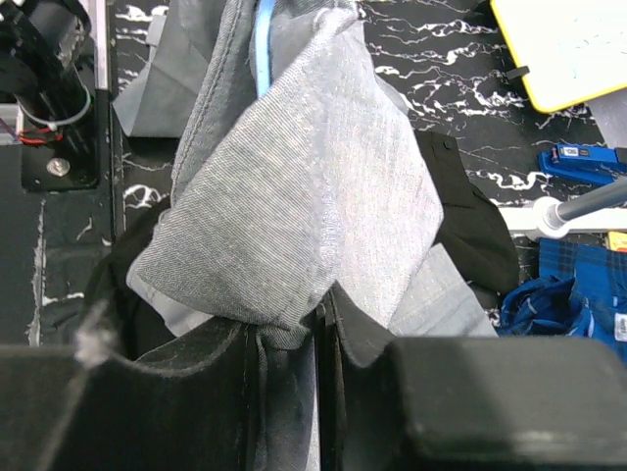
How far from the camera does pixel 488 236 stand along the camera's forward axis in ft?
1.500

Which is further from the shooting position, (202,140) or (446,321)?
(446,321)

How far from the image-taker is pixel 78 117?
39.9 centimetres

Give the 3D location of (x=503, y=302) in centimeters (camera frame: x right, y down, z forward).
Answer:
(22.4, 7.5, 45.5)

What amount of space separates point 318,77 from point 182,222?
0.049 meters

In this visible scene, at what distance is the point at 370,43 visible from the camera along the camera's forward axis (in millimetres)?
557

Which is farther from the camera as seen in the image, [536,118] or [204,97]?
[536,118]

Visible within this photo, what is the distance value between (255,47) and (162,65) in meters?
0.296

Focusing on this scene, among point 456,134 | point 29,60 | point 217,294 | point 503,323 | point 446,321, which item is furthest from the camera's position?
point 456,134

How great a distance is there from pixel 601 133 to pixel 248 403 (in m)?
0.728

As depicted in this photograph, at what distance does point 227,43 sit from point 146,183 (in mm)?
333

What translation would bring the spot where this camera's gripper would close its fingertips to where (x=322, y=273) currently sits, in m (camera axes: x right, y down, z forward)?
(0.010, -0.008, -0.045)

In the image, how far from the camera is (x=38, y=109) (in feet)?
1.206

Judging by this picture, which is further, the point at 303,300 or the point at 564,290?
the point at 564,290

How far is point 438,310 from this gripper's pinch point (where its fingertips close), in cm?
29.4

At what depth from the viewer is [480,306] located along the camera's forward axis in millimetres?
437

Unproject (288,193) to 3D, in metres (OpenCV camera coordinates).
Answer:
(-0.006, -0.011, 0.094)

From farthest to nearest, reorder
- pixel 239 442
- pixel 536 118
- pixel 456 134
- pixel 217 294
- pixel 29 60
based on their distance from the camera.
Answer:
pixel 536 118, pixel 456 134, pixel 29 60, pixel 217 294, pixel 239 442

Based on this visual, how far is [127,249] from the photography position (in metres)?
0.328

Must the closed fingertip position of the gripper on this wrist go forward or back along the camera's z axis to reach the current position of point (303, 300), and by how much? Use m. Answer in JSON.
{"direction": "back", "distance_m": 0.047}

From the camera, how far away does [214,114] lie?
0.414 feet

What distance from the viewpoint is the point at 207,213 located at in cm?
9.3

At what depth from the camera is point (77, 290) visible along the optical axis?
364mm

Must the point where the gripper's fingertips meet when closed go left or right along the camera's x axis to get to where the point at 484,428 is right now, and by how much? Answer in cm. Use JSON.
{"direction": "right", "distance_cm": 2.2}

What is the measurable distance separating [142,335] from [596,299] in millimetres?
513

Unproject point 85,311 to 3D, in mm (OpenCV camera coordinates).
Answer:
(-187, 59, 313)

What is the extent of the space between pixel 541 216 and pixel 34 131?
0.590 m
